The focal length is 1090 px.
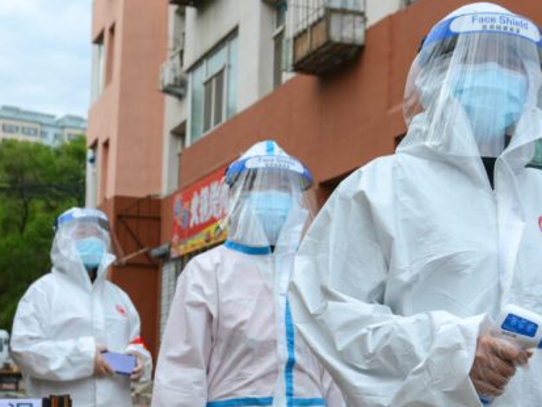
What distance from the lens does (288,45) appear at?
14537 mm

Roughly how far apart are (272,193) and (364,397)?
8.87 ft

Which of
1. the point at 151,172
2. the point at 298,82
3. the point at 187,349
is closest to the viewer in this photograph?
the point at 187,349

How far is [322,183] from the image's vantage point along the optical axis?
13792mm

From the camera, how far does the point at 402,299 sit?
2.53 metres

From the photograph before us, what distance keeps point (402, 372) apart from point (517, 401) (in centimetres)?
28

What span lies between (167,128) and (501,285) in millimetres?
21534

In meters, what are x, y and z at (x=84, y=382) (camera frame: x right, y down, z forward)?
(-1.09, 1.05, 6.43)

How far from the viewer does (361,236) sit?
8.49ft

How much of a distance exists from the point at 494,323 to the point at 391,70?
973cm

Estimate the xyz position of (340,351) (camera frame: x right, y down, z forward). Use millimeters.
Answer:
(159, 337, 2486)

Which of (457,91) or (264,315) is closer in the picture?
(457,91)

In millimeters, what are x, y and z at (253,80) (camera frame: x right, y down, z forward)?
(-259, -1884, 16880)

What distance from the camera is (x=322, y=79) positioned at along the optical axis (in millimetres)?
13713

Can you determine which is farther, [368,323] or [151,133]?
[151,133]

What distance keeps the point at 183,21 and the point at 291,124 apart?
372 inches

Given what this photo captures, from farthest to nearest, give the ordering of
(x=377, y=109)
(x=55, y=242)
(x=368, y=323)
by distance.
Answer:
(x=377, y=109) > (x=55, y=242) > (x=368, y=323)

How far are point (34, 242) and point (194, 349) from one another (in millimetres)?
41287

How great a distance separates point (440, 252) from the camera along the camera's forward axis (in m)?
2.49

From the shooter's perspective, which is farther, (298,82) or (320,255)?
(298,82)

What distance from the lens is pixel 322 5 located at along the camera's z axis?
13.3m

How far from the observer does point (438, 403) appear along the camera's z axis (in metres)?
2.31

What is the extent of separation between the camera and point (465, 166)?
2.63 m
